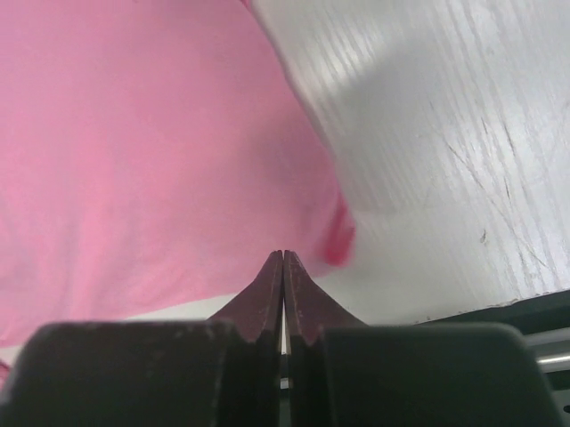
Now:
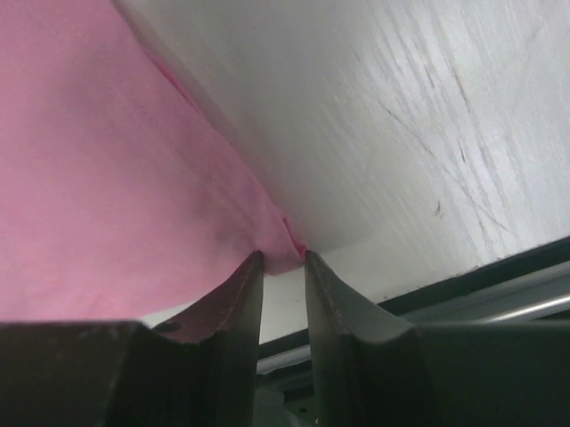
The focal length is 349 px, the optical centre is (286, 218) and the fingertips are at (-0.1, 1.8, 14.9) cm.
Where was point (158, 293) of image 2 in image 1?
[233, 276]
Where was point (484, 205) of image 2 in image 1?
[524, 238]
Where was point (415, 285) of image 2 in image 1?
[456, 309]
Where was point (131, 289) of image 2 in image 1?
[212, 269]
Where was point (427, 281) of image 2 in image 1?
[468, 307]
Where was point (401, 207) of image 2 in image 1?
[451, 230]
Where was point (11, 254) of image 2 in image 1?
[134, 222]
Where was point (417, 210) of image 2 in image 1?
[464, 234]
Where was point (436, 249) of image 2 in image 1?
[479, 275]
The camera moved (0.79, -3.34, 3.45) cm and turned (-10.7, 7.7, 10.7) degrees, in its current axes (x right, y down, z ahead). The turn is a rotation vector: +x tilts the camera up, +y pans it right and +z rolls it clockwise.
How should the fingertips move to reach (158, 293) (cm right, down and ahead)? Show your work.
In image 1: (233, 276)
Lens distortion: small
Corrected for the turn = (233, 276) rotated by (10.7, -7.7, -10.7) degrees = (191, 225)
Parallax in y = 225 − 293 = -68 px
Pixels from centre = 225 − 218 = 7 px
Depth = (focal length × move down − pixels from centre × move ahead) ÷ parallax = (349 × (-3.34) − 7 × 3.45) ÷ (-68) = (-1165.66 − 24.15) ÷ (-68) = -1189.81 ÷ (-68) = 17.5 cm
Right of the camera = (x − centre x) × depth ÷ focal length = (158 − 286) × 17.5 ÷ 349 = -6.4 cm
Down from the camera = (y − centre y) × depth ÷ focal length = (293 − 218) × 17.5 ÷ 349 = 3.8 cm
From the fingertips = (right, down, depth) − fingertips = (-6.4, 3.8, 17.5) − (-0.1, 1.8, 14.9) = (-6.3, 2.0, 2.6) cm
Between the fingers? no
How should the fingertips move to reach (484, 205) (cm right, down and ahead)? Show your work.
In image 1: (524, 238)
Lens distortion: small
Corrected for the turn = (524, 238) rotated by (10.7, -7.7, -10.7) degrees = (458, 136)
Parallax in y = 136 − 205 = -69 px
Pixels from centre = 136 − 218 = -82 px
Depth = (focal length × move down − pixels from centre × move ahead) ÷ parallax = (349 × (-3.34) − (-82) × 3.45) ÷ (-69) = (-1165.66 − (-282.9)) ÷ (-69) = -882.76 ÷ (-69) = 12.8 cm
Right of the camera = (x − centre x) × depth ÷ focal length = (484 − 286) × 12.8 ÷ 349 = 7.3 cm
Down from the camera = (y − centre y) × depth ÷ focal length = (205 − 218) × 12.8 ÷ 349 = -0.5 cm
From the fingertips = (right, down, depth) − fingertips = (7.3, -0.5, 12.8) − (-0.1, 1.8, 14.9) = (7.4, -2.3, -2.1) cm
Between the fingers? no
